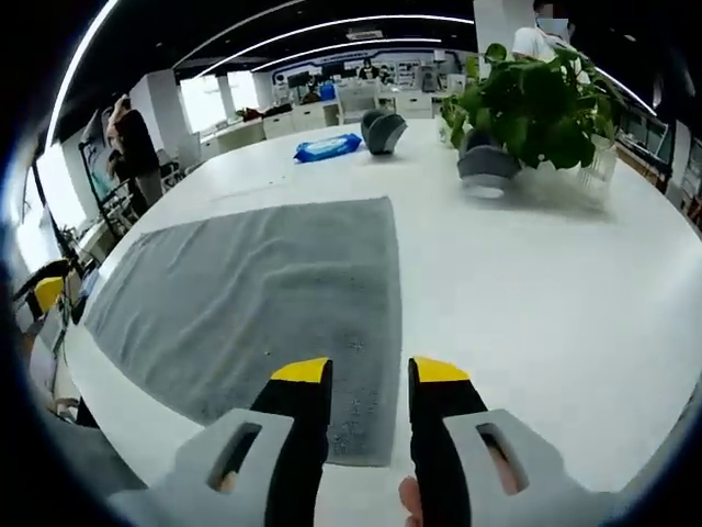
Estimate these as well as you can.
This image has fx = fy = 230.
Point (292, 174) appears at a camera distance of 49.9cm.
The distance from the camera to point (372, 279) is 23.3cm.
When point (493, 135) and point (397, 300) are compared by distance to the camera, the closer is point (397, 300).
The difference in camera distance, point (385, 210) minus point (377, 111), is -20.3cm.
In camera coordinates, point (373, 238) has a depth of 28.2cm.
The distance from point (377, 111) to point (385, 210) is 37.7cm.
